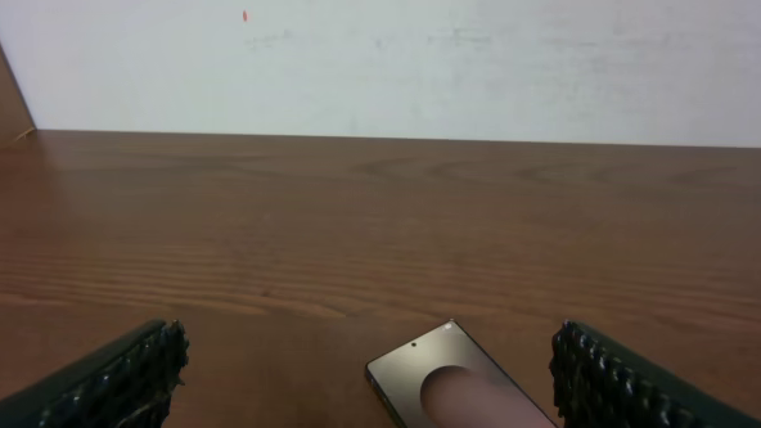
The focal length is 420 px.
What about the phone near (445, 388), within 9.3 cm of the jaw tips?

no

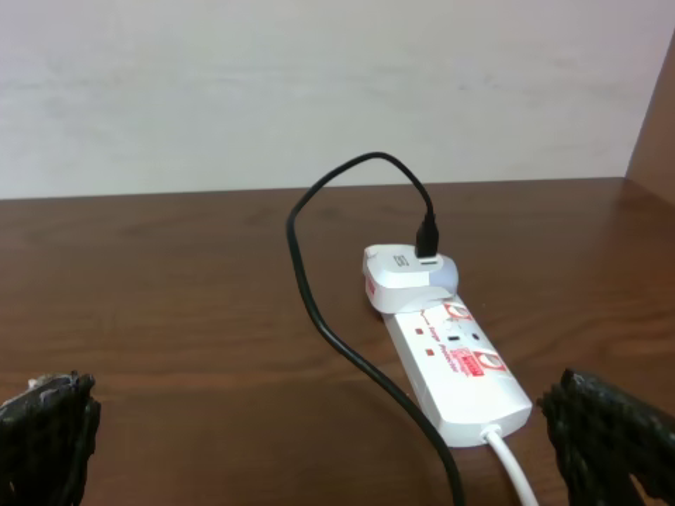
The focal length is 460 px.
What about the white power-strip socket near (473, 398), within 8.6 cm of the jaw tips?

no

